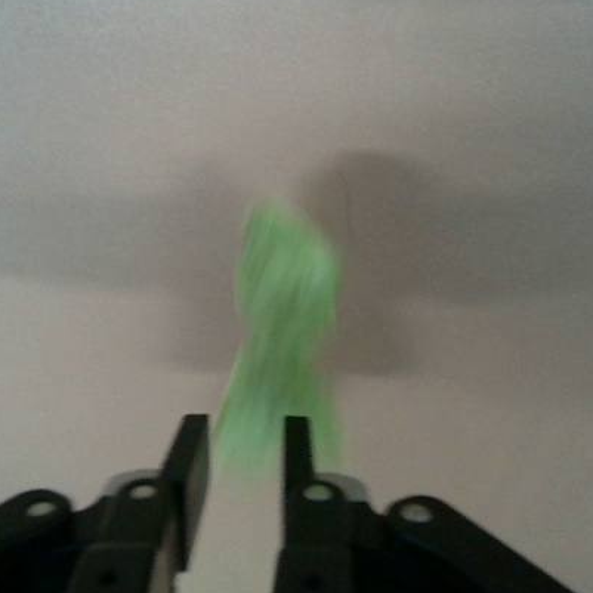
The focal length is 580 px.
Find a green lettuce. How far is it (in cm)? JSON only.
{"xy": [284, 318], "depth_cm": 20.0}
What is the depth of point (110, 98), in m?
0.219
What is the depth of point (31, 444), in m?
0.322
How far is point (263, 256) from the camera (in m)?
0.223
